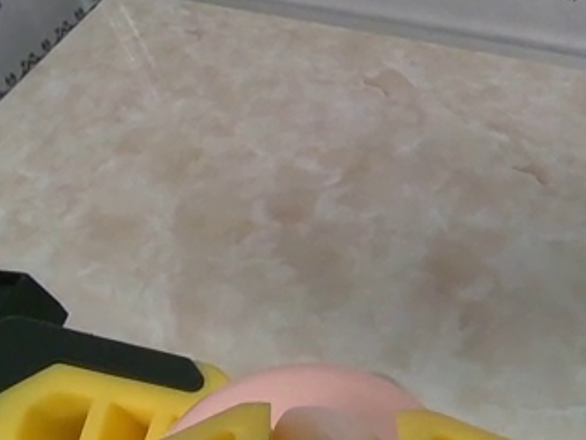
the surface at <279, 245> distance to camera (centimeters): 53
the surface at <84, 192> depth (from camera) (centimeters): 62
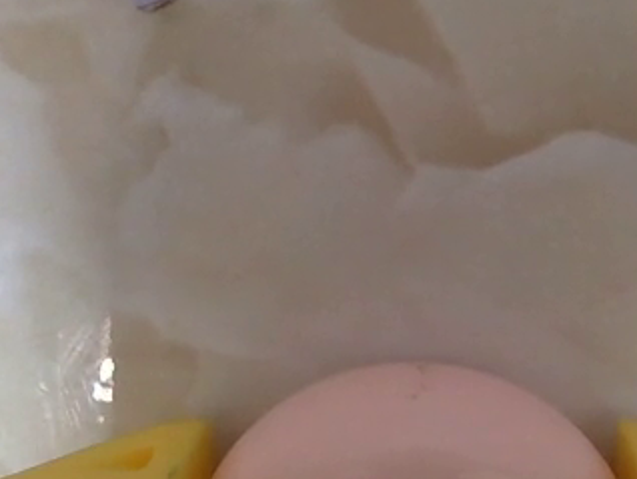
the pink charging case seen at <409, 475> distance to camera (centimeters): 8
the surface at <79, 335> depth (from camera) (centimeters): 10
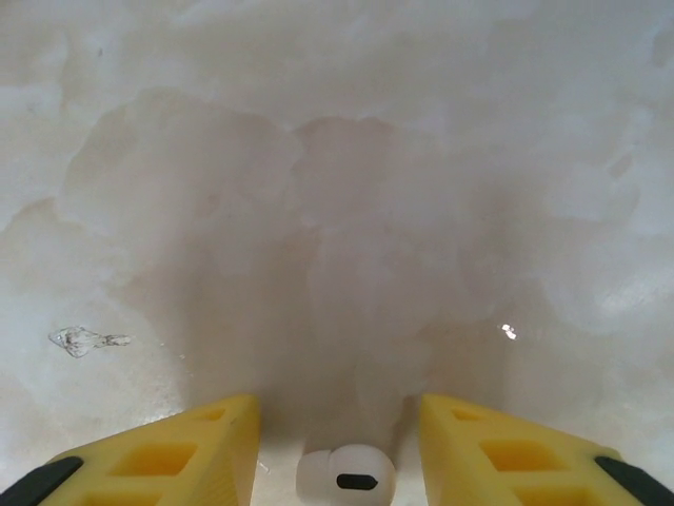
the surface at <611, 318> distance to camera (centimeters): 9
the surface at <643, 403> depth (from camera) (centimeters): 10
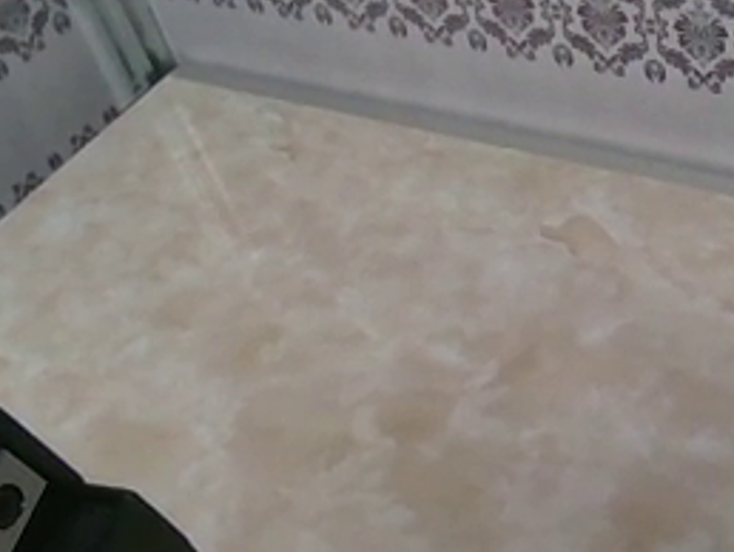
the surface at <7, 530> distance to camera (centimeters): 15
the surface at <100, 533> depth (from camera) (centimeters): 16
